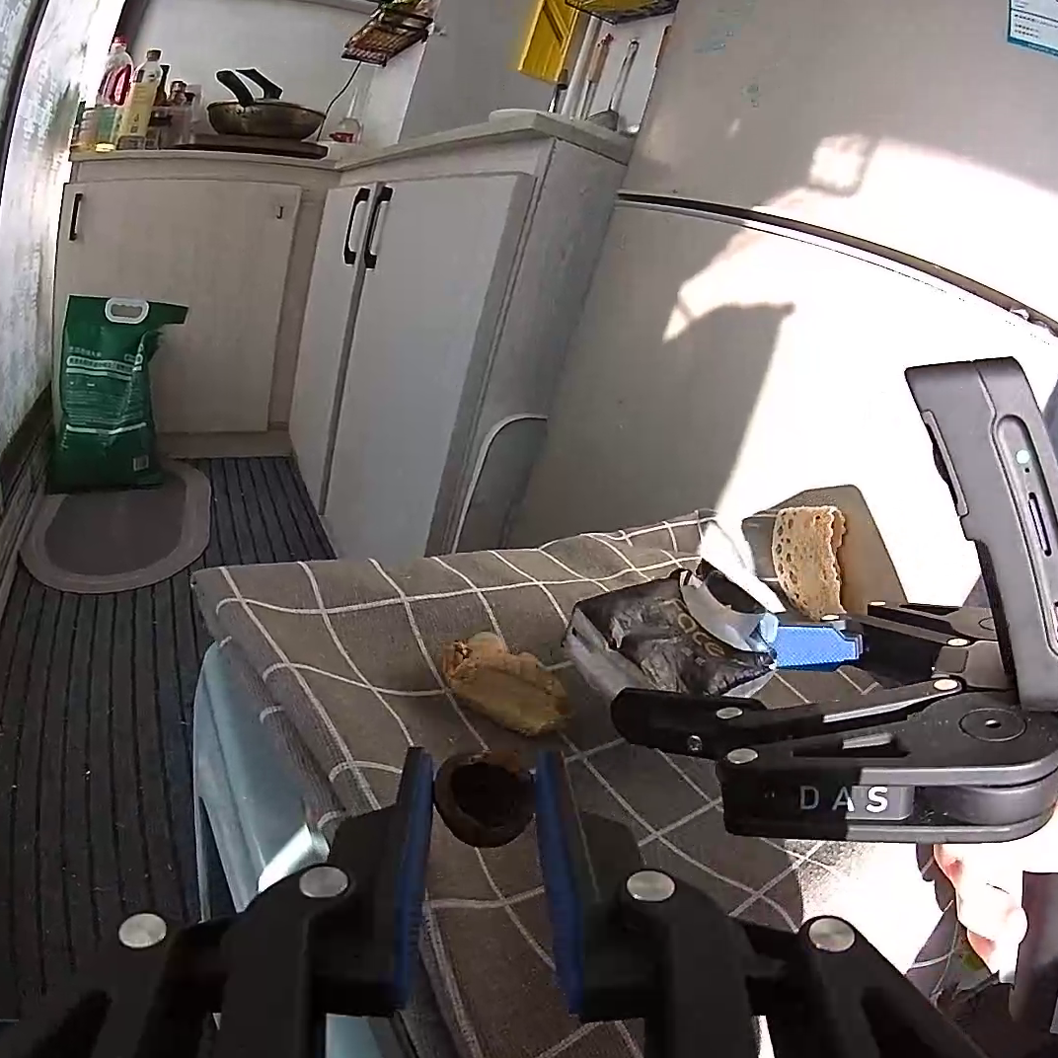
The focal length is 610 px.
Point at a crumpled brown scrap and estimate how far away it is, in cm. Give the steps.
Pixel: (509, 692)
Edges: (443, 650), (567, 719)
Size in the image = sqrt((567 - 443)**2 + (719 - 650)**2) = 142 px
Real size ~ 5.2 cm
Depth = focal length * real size / size in the image = 610 * 5.2 / 142 = 22.3 cm
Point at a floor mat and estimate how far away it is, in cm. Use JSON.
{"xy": [119, 537], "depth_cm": 98.3}
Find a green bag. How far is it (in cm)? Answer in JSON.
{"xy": [110, 394], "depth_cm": 101.6}
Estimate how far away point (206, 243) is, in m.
1.01
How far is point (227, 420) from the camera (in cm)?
129.3
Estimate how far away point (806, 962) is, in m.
0.06
